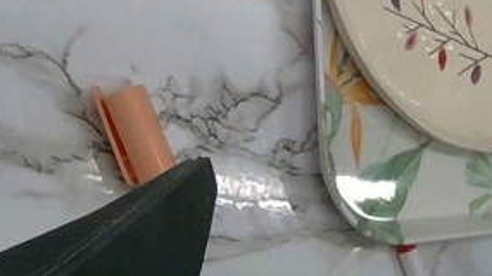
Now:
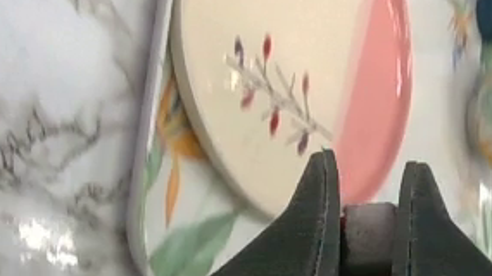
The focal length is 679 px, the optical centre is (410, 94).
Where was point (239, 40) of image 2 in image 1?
out of view
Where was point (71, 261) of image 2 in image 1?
[280, 205]
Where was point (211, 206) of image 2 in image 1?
[396, 143]
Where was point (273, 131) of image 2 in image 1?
[443, 67]
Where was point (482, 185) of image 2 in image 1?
out of view
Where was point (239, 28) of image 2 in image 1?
out of view
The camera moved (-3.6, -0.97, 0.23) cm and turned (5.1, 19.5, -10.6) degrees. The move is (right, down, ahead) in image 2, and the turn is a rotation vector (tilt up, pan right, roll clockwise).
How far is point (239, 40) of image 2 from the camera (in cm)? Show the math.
In image 1: out of view, so can't triangulate
Depth by eye ~ 33.7 cm
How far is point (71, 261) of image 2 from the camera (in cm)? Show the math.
In image 1: (280, 205)
Lens distortion: small
Without the rotation = (280, 205) rotated by (-5.1, -19.5, 10.6) degrees = (-21, 235)
Disparity in x = -21 - 71 = -92 px
Pixels from centre = -21 - 410 = -431 px
Depth = (focal length * move right - pixels from centre * move ahead) / disparity = (679 * (-3.6) - (-431) * 0.23) / (-92) = (-2444.4 - (-99.13)) / (-92) = -2345.27 / (-92) = 25.5 cm
